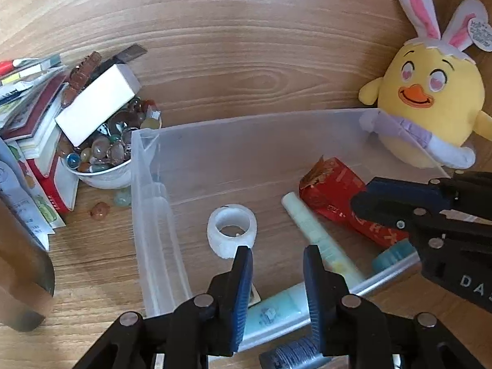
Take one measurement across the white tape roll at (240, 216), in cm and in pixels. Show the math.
Physical span: about 3.7 cm
Edge pixels: (207, 233), (257, 229)
Apparent span = sqrt((257 - 207)^2 + (233 - 229)^2) = 50 px
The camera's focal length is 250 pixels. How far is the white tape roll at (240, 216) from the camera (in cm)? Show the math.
Distance = focal length * physical span / apparent span = 250 * 3.7 / 50 = 18.5 cm
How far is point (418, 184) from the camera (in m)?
0.14
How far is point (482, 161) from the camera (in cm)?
29.0
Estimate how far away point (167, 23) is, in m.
0.19
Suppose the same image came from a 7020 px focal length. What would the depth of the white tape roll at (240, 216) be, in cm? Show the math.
Distance = focal length * physical span / apparent span = 7020 * 3.7 / 50 = 519.5 cm
